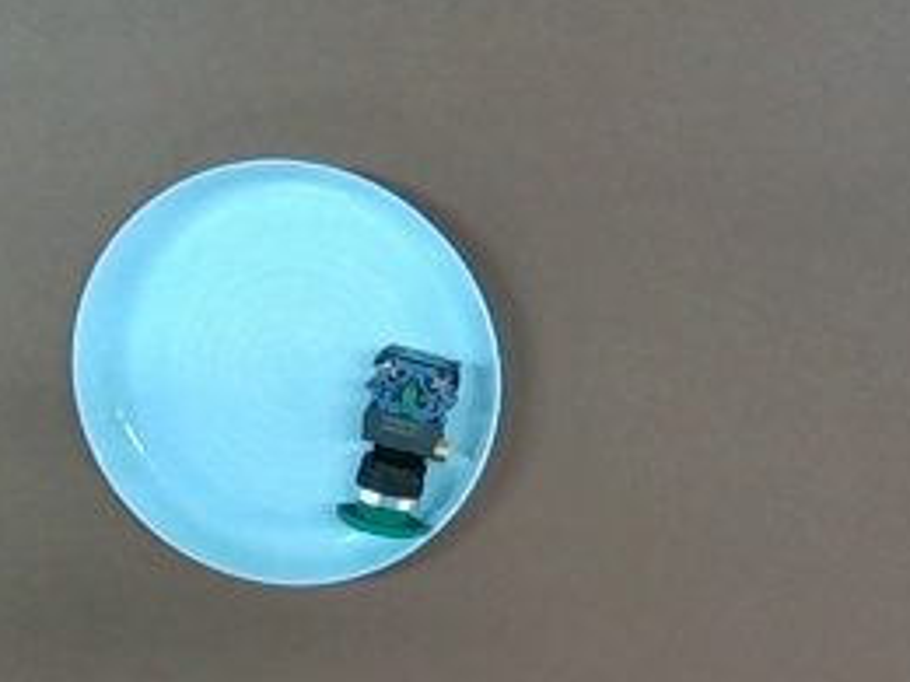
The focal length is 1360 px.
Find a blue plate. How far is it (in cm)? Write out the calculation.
Location: (236, 313)
Edges: (288, 162), (288, 582)
Apparent size = 582 - 162 = 420 px
Real size ≈ 18.2 cm
Distance = focal length × real size / apparent size = 1360 × 18.2 / 420 = 58.9 cm
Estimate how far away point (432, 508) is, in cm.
59.1
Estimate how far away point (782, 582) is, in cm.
60.9
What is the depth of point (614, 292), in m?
0.584
